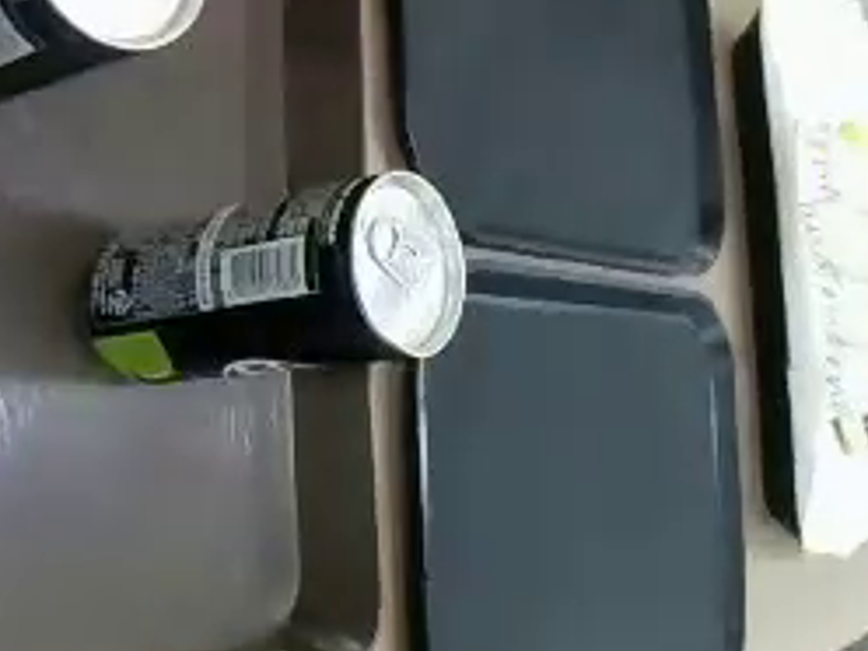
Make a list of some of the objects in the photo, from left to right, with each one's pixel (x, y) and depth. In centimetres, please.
1. black soda can: [372, 267], 33.5 cm
2. black rectangular tray: [768, 313], 90.2 cm

